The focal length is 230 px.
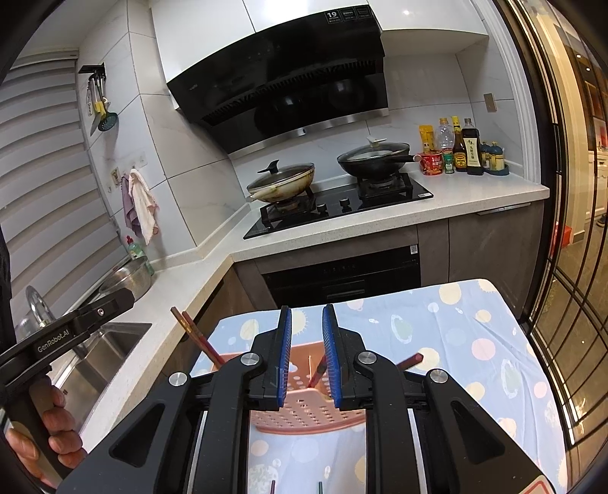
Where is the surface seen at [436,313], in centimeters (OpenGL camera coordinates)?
(25.5, -11.3, -40.0)

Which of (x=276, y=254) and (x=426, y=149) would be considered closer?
(x=276, y=254)

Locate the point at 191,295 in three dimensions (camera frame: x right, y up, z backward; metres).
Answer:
(-0.348, -0.120, -0.652)

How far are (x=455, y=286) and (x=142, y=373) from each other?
0.714 metres

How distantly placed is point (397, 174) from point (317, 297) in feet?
2.007

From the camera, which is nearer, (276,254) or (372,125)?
(276,254)

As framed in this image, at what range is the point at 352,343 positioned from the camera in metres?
0.089

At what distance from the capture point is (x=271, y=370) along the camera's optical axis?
0.074 meters

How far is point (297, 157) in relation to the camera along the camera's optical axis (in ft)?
3.973

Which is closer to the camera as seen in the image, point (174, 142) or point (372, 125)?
point (174, 142)

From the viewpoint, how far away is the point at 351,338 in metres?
0.092

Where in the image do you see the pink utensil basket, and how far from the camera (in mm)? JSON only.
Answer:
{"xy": [304, 412], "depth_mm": 241}

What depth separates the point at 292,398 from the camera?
0.218 m

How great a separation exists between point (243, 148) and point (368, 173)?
69.3 centimetres

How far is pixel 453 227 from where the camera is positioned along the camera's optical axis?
69.2cm

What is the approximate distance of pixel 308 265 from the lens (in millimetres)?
848

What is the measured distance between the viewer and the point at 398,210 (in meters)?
0.733

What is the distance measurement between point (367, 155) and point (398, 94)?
0.525m
